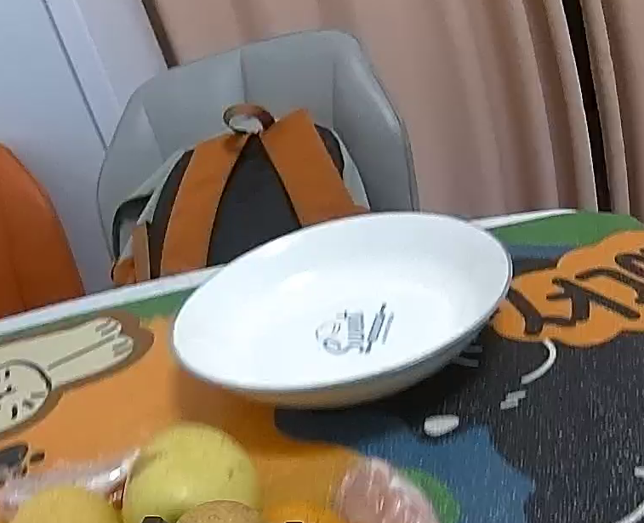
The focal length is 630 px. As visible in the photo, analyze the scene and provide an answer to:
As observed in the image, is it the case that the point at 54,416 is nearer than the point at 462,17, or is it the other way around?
the point at 54,416

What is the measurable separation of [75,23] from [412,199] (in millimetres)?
687

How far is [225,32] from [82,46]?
19.83 inches

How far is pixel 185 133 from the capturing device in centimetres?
91.6

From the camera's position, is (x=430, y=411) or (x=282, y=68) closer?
(x=430, y=411)

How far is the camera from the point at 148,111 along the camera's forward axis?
3.043 ft

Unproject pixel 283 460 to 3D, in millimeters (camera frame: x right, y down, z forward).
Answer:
(-18, 98, 303)

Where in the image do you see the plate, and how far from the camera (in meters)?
[269, 322], 0.411 meters

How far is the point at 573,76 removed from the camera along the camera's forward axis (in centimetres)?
141.4

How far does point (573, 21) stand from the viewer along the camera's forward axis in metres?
1.41

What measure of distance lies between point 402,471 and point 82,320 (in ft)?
1.20

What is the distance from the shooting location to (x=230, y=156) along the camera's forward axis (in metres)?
0.83

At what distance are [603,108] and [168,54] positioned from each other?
42.11 inches

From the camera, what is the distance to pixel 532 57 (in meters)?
1.42

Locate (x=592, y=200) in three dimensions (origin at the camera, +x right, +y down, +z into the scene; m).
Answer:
(0.701, -0.181, 1.542)

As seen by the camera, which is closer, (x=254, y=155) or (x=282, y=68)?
(x=254, y=155)

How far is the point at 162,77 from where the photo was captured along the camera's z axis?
93.9 centimetres

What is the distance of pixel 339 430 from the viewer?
0.31 metres
